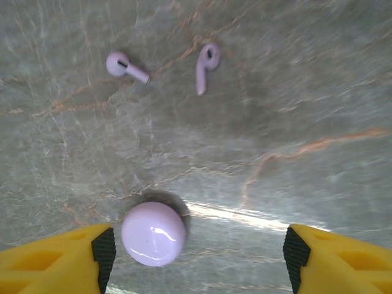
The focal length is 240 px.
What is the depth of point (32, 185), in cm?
21.3
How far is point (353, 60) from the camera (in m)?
0.15
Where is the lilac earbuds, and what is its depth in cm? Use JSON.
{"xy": [207, 66], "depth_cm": 16.0}
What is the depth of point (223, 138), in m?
0.17
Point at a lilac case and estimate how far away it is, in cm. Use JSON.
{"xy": [153, 234], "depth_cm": 17.4}
